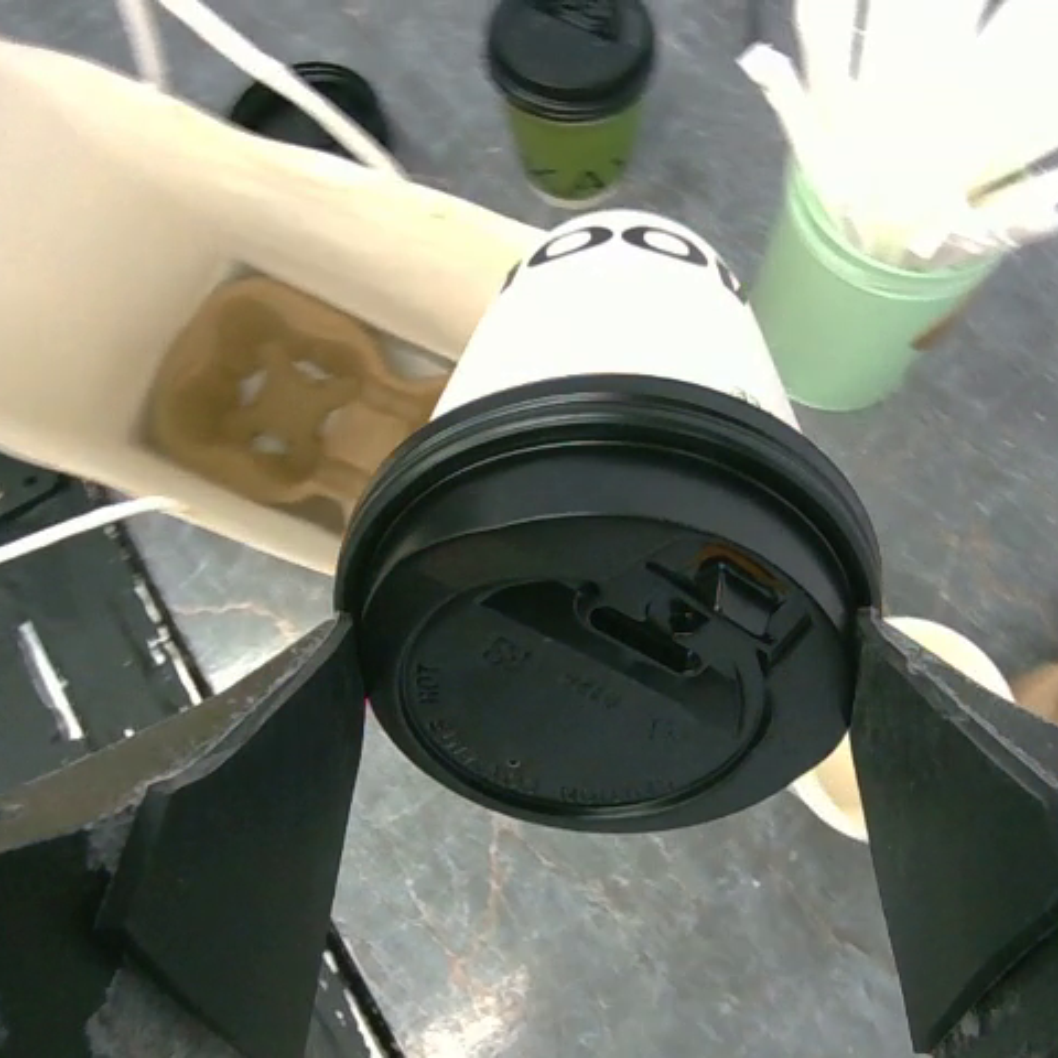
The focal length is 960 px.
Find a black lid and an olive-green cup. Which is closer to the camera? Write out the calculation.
Black lid: at (607, 563), depth ≈ 13.2 cm
Olive-green cup: at (567, 49), depth ≈ 47.8 cm
Compare the depths: 13.2 < 47.8
Closer to the camera: black lid
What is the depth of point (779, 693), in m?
0.143
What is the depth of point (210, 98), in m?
0.599
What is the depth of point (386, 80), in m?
0.606
